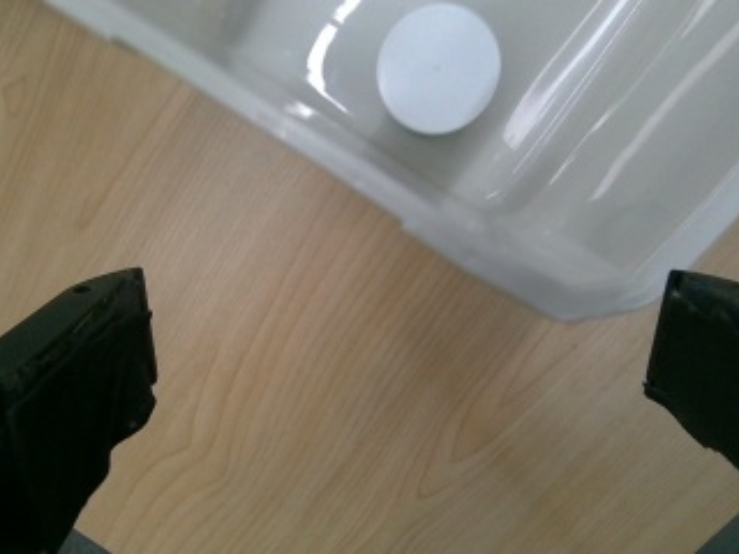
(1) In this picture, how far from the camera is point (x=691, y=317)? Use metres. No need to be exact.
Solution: around 0.08 metres
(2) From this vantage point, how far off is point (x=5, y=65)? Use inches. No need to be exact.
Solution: around 9 inches
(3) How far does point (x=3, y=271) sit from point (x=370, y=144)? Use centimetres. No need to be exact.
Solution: around 20 centimetres
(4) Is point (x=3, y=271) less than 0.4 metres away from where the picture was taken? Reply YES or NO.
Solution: YES
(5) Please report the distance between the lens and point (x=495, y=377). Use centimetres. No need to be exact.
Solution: around 24 centimetres
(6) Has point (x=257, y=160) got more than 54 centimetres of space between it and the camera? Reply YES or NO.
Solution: NO
